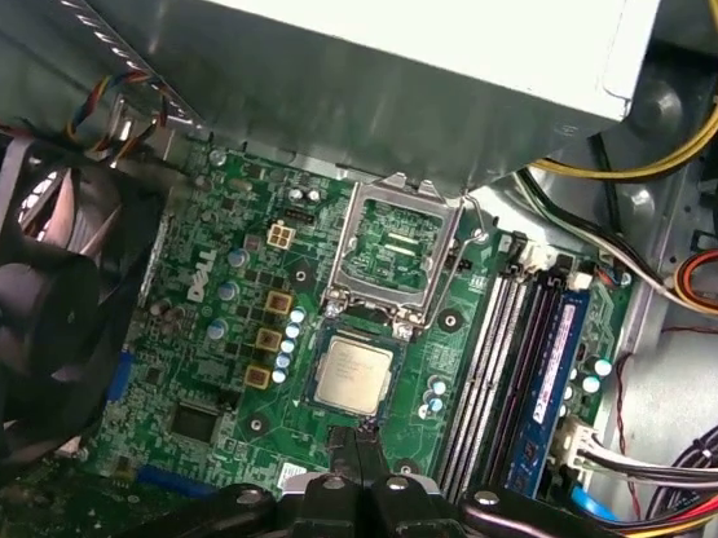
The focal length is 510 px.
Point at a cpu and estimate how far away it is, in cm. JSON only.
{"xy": [353, 371], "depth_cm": 24.1}
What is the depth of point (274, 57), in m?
0.13
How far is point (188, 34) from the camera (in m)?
0.13
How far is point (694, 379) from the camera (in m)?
0.26
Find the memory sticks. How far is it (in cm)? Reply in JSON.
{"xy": [551, 356], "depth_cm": 22.7}
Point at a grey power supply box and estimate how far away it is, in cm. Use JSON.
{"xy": [338, 34], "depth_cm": 10.8}
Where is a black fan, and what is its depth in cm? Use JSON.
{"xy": [27, 305], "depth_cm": 13.5}
